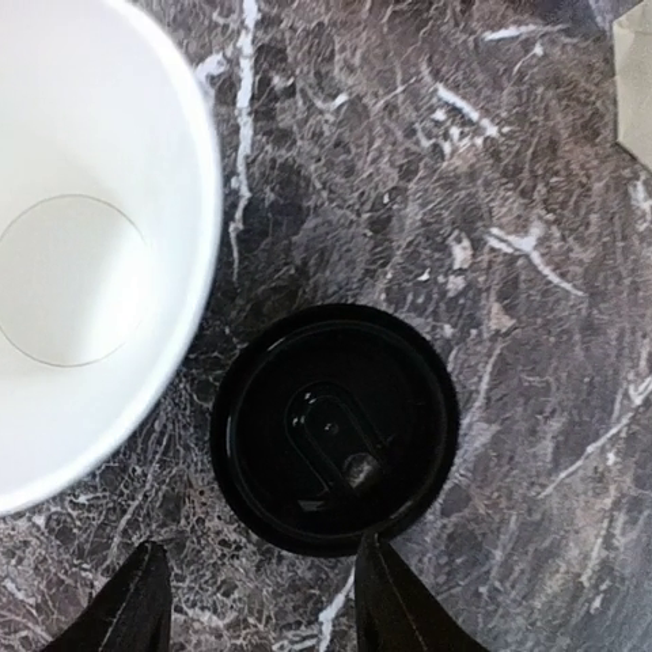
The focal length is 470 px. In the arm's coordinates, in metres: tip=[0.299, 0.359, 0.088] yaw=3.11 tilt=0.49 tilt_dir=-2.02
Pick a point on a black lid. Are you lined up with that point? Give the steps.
Black lid: pixel (336, 414)
Going straight down, the gripper lands at: (228, 484)
Error right in the picture ≈ 0.042 m
Error up in the picture ≈ 0.018 m
Picture right, in the arm's axes = (cos(yaw), sin(yaw)) = (cos(3.11), sin(3.11)) = (-1.000, 0.032)
Picture up, in the arm's axes = (-sin(yaw), cos(yaw)) = (-0.032, -1.000)
Move = error right × picture right + error up × picture up = 0.042 × (-1.000, 0.032) + 0.018 × (-0.032, -1.000) = (-0.043, -0.017) m
New position = tip + move = (0.299, 0.359) + (-0.043, -0.017) = (0.256, 0.342) m
Distance to move = √((-0.043)² + (-0.017)²) = 0.046 m
Lined up (within 0.02 m)? 0.046 ≥ 0.02, so no
